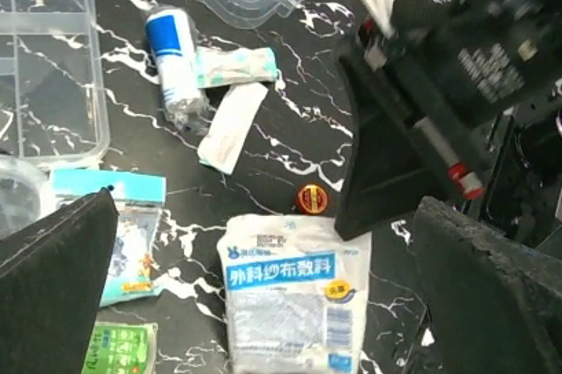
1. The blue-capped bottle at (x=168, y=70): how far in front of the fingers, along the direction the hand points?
Roughly 22.4 centimetres
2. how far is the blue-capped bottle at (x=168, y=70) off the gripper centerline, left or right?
Left by 7.6 centimetres
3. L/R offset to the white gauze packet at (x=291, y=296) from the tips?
Right by 1.7 centimetres
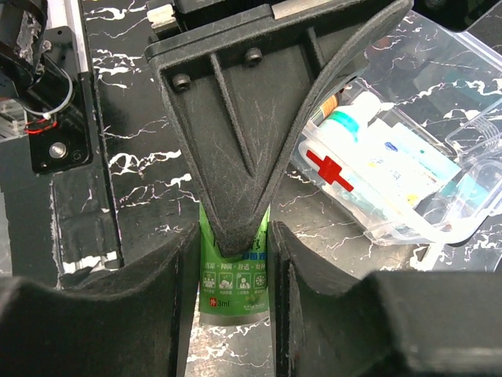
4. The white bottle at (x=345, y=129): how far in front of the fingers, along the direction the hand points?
Roughly 17.2 centimetres
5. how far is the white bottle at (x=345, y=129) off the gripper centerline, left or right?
Right by 11.0 centimetres
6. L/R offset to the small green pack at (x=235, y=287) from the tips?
Right by 0.1 centimetres
